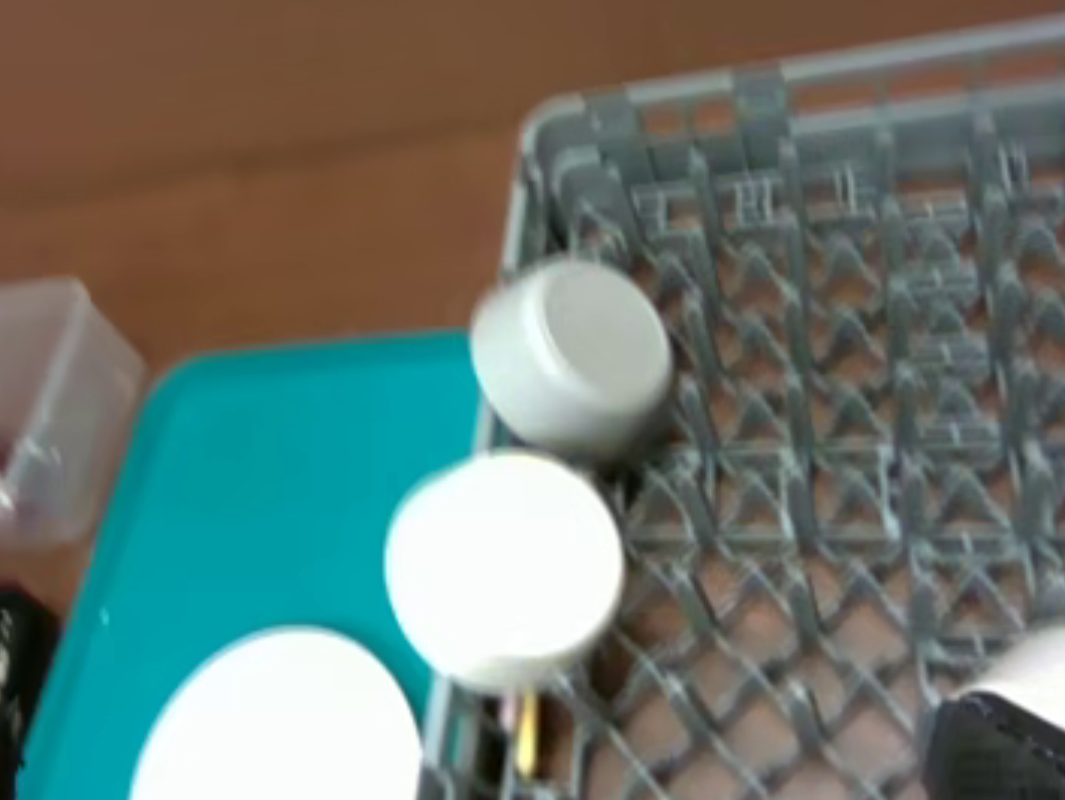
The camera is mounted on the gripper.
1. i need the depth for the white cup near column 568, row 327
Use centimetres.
~52.5 cm
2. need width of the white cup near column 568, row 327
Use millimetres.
~114 mm
